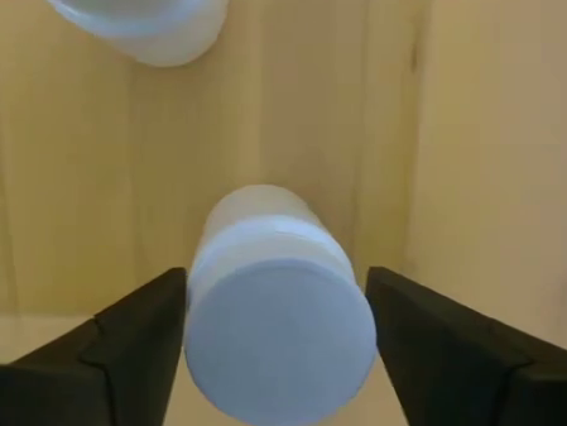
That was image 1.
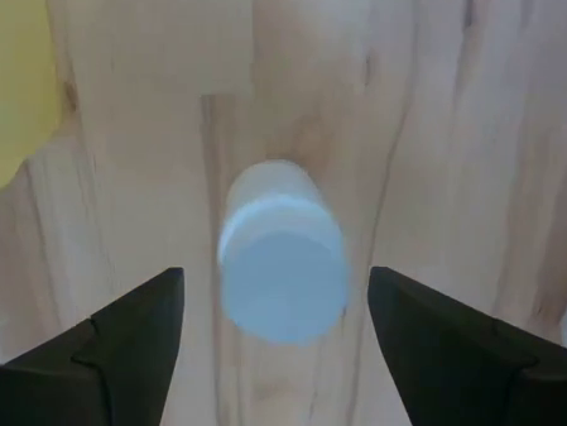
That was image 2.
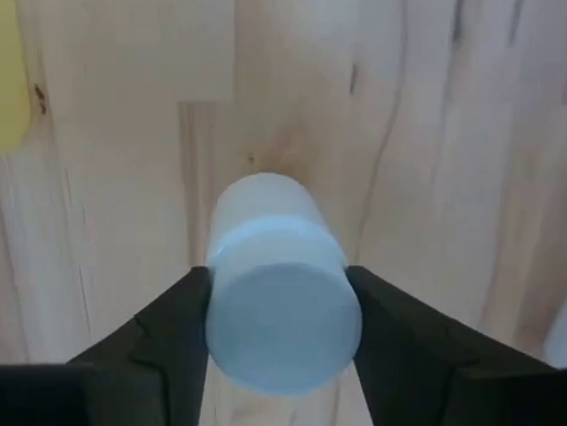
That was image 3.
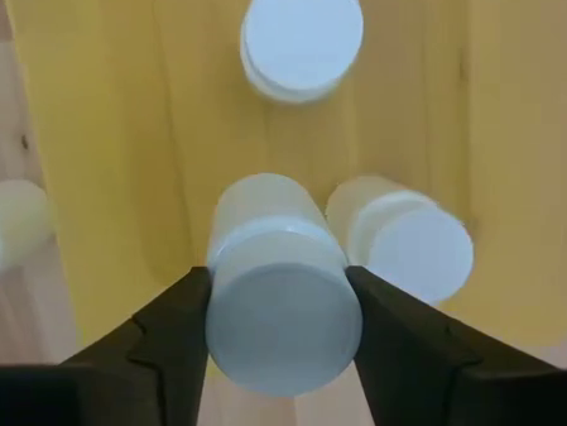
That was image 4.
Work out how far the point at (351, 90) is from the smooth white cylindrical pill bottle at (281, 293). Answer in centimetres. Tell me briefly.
I get 13.6 cm.
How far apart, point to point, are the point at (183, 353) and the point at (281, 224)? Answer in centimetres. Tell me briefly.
I get 4.4 cm.
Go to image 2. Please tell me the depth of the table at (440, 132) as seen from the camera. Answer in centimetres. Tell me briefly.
The table at (440, 132) sits about 17.2 cm away.
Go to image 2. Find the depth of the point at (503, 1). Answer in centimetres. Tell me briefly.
Depth: 15.7 cm.
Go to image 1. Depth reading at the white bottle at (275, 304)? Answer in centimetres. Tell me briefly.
It's 7.3 cm away.
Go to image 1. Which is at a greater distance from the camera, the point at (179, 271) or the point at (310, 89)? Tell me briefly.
Looks like the point at (310, 89).
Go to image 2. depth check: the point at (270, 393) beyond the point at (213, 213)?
yes
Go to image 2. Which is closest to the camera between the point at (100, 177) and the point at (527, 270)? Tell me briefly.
The closer one is the point at (100, 177).
